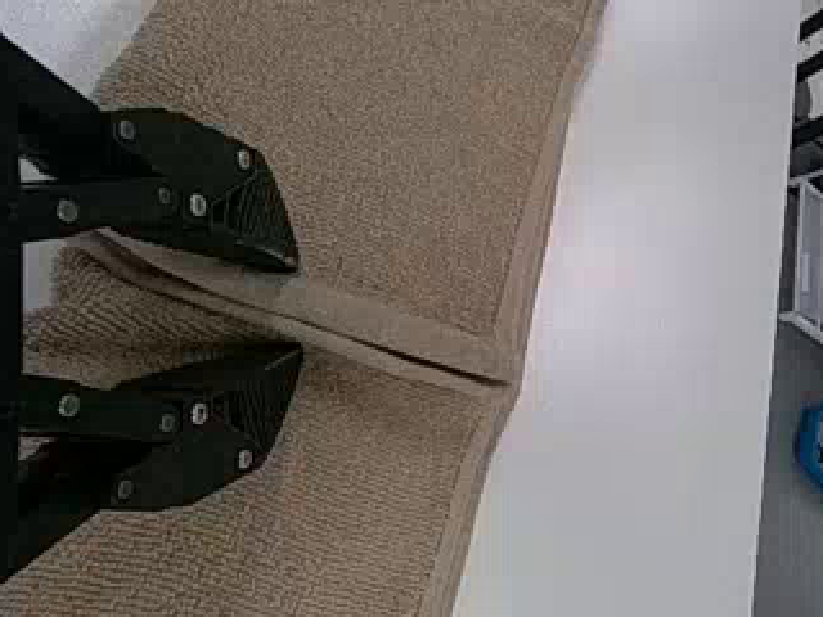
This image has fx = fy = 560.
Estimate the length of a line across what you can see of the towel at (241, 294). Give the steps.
True size ≈ 16.6 cm
Edge pixels: (60, 254), (521, 357)
Size in the image = sqrt((521 - 60)^2 + (357 - 254)^2) = 472 px
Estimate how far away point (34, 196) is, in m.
0.105
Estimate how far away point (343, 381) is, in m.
0.204
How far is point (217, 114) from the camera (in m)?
0.201
